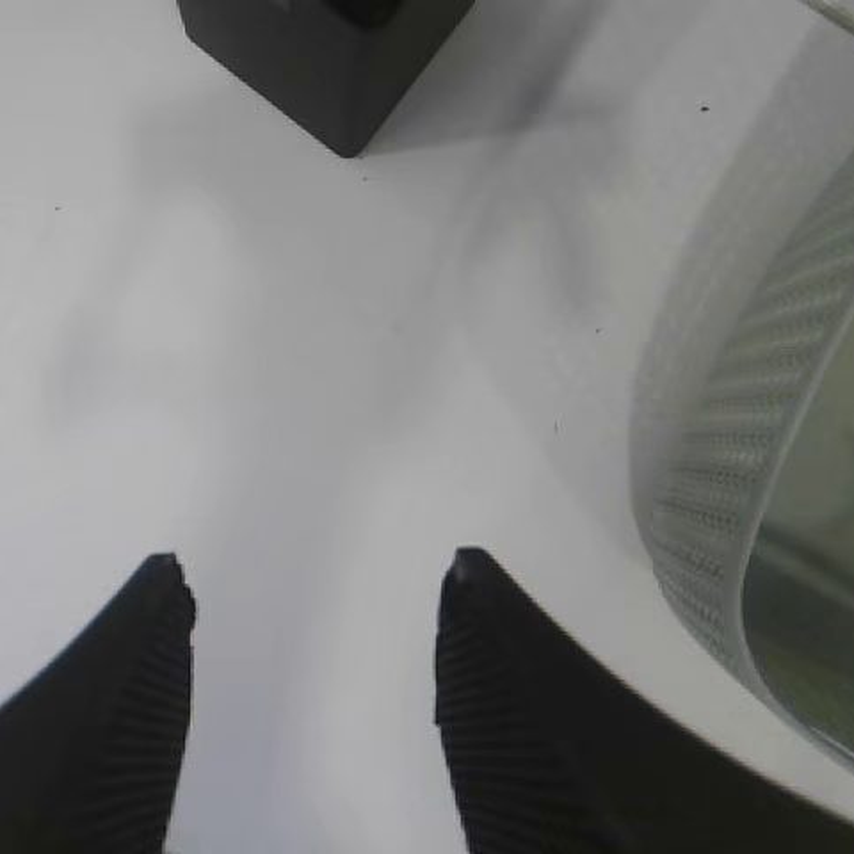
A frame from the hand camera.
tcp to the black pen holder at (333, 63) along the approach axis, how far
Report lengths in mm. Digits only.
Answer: 141
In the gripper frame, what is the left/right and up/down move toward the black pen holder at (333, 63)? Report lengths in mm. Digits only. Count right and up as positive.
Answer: [10, 57]
